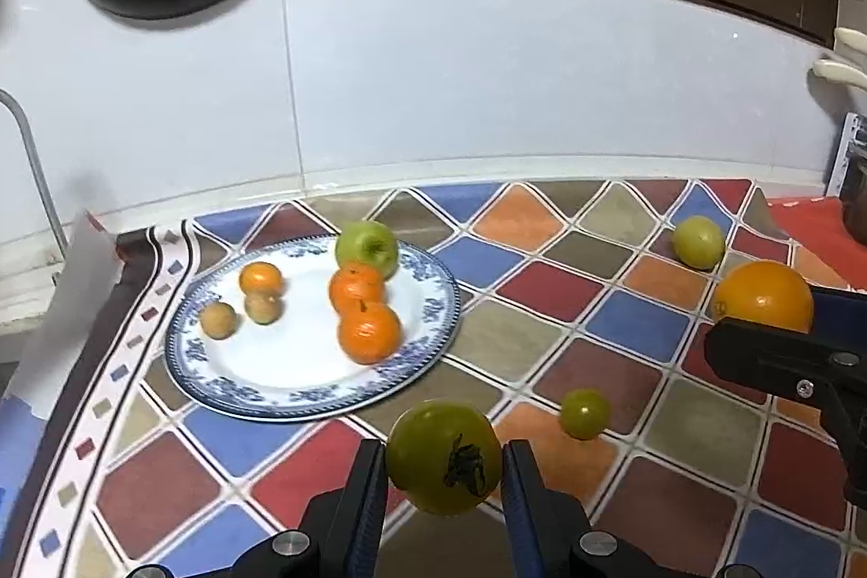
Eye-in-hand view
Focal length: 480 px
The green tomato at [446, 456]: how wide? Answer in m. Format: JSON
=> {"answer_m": 0.028}
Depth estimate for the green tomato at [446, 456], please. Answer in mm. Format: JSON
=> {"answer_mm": 105}
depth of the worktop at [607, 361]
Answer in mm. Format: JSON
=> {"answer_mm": 311}
